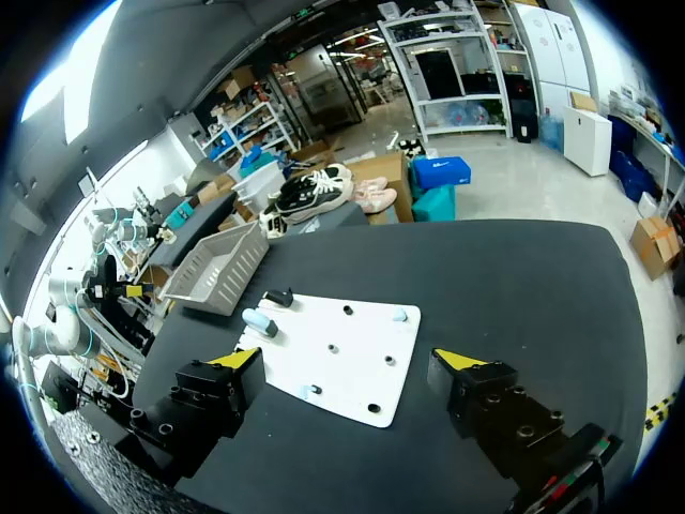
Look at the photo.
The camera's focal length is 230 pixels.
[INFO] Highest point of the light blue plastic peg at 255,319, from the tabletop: 6 cm
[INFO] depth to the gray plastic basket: 62 cm
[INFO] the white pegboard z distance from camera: 27 cm
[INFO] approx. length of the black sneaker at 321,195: 29 cm
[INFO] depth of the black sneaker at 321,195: 78 cm
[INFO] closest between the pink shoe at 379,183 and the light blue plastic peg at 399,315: the light blue plastic peg
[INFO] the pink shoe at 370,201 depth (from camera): 89 cm
